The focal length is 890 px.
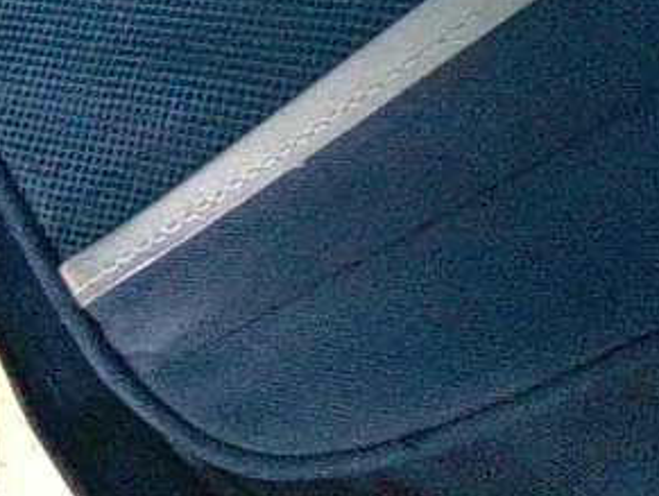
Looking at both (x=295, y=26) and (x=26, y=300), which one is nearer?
(x=295, y=26)

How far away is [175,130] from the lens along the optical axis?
16.1cm

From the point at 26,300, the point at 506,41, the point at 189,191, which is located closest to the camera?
the point at 506,41

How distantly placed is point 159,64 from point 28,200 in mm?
40

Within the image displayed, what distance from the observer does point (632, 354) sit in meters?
0.135

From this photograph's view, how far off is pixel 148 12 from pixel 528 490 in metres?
0.108

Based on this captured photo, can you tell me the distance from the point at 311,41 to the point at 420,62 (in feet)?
0.067

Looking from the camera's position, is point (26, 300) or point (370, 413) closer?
point (370, 413)

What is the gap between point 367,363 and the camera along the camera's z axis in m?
0.150

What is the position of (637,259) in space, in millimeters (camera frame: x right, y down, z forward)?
(45, 2, 133)

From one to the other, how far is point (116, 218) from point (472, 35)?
74 millimetres

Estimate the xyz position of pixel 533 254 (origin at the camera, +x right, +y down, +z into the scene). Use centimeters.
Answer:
(3.1, 0.1, 13.8)

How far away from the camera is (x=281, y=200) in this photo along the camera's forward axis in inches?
6.01

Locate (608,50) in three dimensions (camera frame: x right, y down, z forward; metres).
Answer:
(0.041, -0.029, 0.131)

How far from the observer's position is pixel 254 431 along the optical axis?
0.158 metres

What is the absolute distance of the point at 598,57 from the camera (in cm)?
13.1

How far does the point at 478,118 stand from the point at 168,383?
74 millimetres

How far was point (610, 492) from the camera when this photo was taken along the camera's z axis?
0.462ft

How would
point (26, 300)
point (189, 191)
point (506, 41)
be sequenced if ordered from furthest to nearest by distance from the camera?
point (26, 300) > point (189, 191) > point (506, 41)

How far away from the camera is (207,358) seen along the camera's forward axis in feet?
0.528

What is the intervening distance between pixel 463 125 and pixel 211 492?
9.4cm

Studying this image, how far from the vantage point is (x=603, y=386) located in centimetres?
13.7
